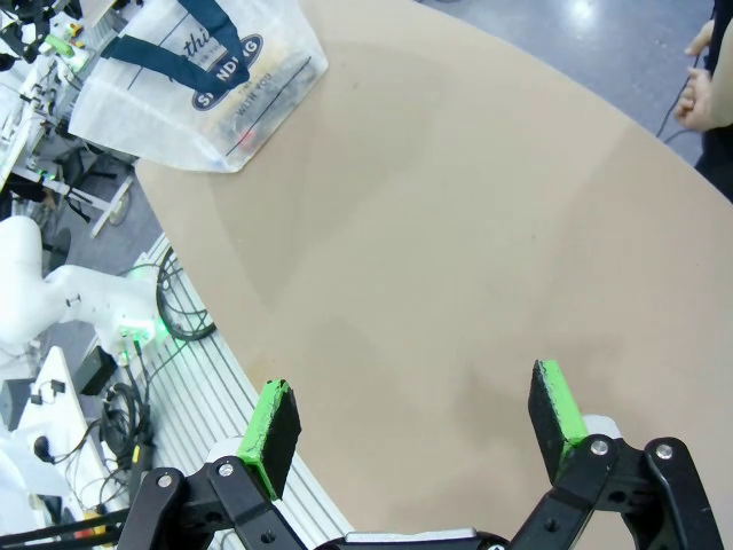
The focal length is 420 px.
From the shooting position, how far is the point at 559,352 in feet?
1.25

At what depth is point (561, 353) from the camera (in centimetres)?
38.1

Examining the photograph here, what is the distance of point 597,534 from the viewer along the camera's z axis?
1.072 feet

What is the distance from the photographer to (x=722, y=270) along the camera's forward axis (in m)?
0.32
